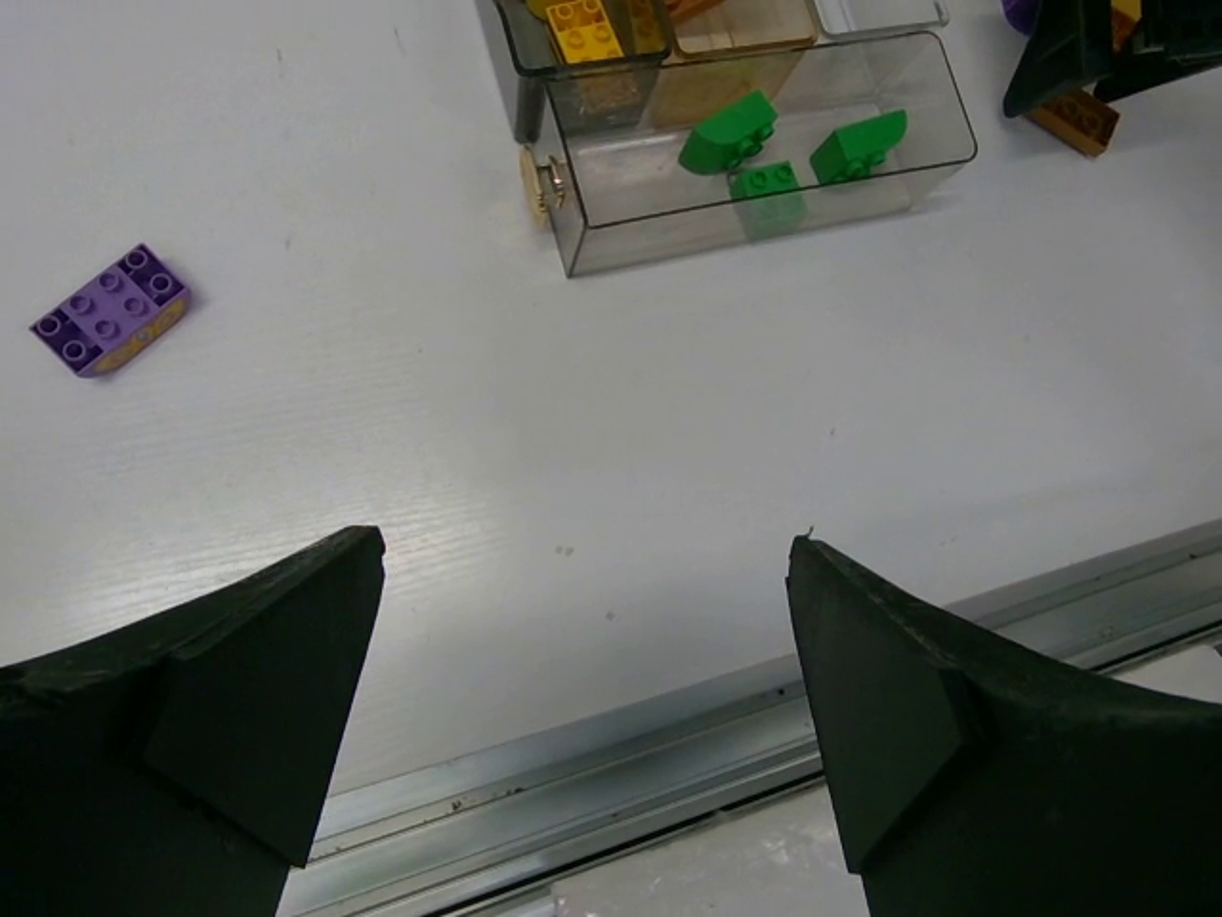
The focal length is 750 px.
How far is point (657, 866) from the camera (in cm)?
35.6
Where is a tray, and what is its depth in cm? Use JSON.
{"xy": [764, 232], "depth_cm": 42.2}
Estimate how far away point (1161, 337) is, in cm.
47.3
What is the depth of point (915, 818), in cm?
8.6
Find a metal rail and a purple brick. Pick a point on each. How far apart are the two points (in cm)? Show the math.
Metal rail: pixel (669, 738), depth ≈ 38.2 cm
Purple brick: pixel (109, 308), depth ≈ 34.3 cm
Gap in the image plane ≈ 33.6 cm
Depth gap = 38.2 − 34.3 = 3.9 cm
Straight-line distance = √(gap in the image plane² + depth gap²) = √(33.6² + 3.9²) = 33.8 cm
